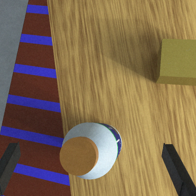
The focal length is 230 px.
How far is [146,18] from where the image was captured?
331 millimetres

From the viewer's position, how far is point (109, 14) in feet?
1.12

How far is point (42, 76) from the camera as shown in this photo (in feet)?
1.13

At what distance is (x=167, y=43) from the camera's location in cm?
27.3

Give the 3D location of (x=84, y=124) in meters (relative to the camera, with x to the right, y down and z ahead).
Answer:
(-0.013, 0.026, 0.221)

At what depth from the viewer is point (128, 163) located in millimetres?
310

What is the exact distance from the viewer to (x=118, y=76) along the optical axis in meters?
0.33

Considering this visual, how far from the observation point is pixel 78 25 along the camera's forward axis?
34.6 cm

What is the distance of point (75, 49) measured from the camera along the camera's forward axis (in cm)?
34.2

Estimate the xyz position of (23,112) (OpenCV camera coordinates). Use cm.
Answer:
(-11.4, 2.2, 34.4)

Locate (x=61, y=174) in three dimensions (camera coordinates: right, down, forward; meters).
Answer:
(-0.052, 0.110, 0.323)

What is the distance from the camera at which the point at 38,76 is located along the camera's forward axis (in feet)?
1.14
